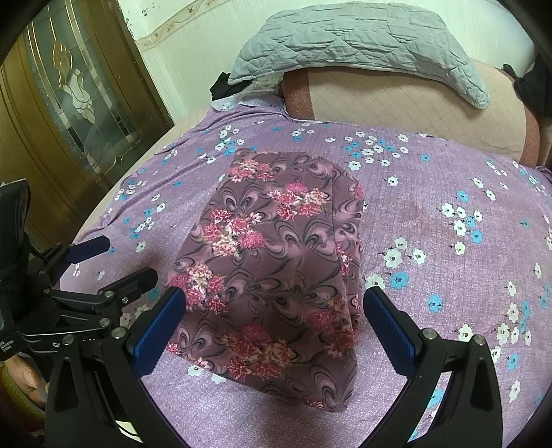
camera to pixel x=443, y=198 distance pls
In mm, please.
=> 246 mm
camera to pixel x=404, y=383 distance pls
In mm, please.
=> 127 mm
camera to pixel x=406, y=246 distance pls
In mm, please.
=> 221 mm
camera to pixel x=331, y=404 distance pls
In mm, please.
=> 122 mm
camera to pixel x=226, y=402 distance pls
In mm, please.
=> 154 mm
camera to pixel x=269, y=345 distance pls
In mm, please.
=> 169 mm
